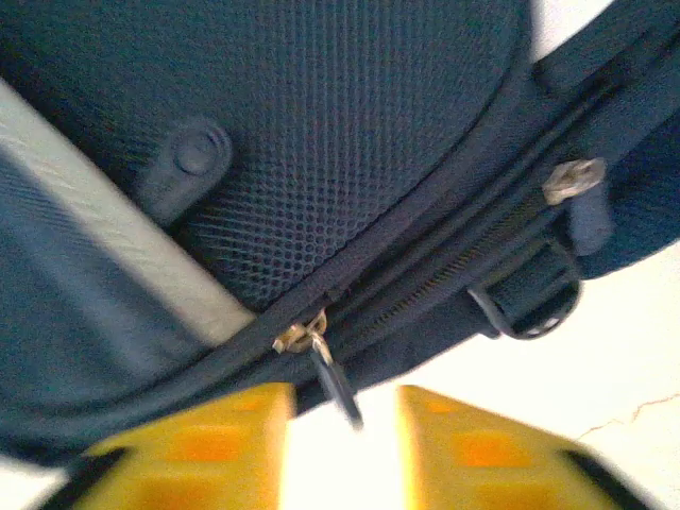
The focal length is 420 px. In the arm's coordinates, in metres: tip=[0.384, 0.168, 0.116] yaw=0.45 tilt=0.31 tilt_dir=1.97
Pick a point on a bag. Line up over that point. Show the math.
Bag: pixel (374, 165)
Going straight down, the gripper lands at: (343, 378)
Offset right in the image: about 0.007 m
Offset up in the image: about 0.054 m
Image right, in the arm's axes = (cos(yaw), sin(yaw)) = (cos(0.45), sin(0.45)) = (0.900, 0.435)
Image up, in the arm's axes = (-sin(yaw), cos(yaw)) = (-0.435, 0.900)
Move = offset right * image right + offset up * image up = 0.007 * (0.900, 0.435) + 0.054 * (-0.435, 0.900) = (-0.017, 0.052) m
Target = tip + move = (0.384, 0.168) + (-0.017, 0.052) = (0.367, 0.220) m
Length of the move = sqrt((-0.017)^2 + 0.052^2) = 0.055 m
Already lined up (within 0.02 m)? 0.055 >= 0.02, so no
